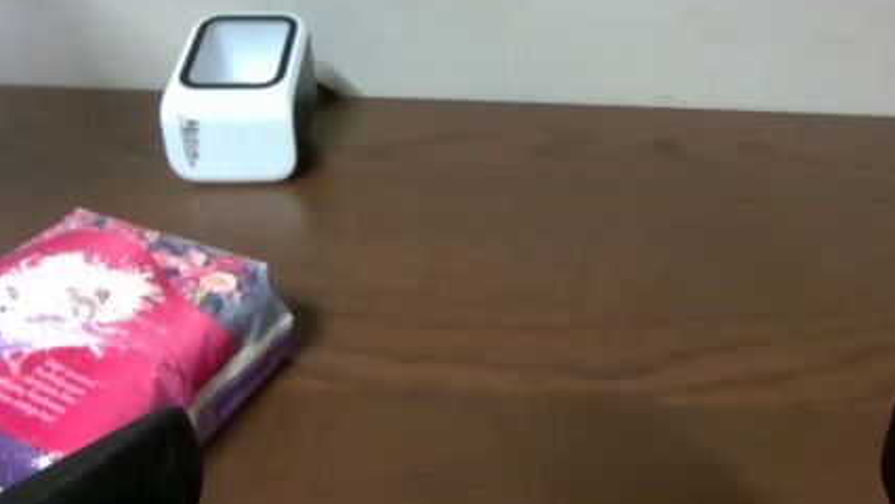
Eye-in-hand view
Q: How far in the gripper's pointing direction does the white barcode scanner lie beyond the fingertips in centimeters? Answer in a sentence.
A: Only counting the approach direction, the white barcode scanner is forward of the fingertip plane by 37.0 cm.
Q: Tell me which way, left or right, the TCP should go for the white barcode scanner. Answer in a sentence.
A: To bring the tool in line with the white barcode scanner, nudge it left.
